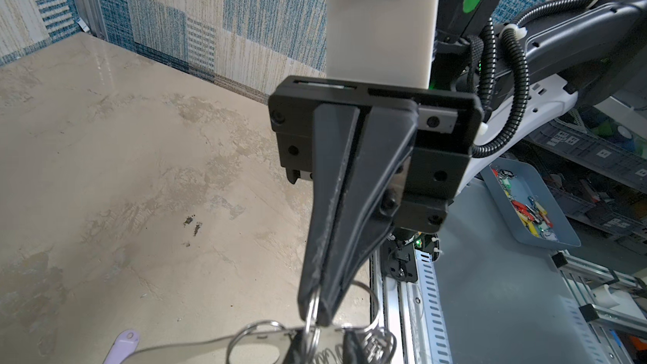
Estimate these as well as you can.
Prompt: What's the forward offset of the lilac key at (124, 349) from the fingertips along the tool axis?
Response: Approximately 118 mm.

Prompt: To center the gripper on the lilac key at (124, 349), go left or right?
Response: For the lilac key at (124, 349), it's left.

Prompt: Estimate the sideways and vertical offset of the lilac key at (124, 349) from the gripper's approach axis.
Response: The gripper should go 220 mm to the left and 180 mm down.

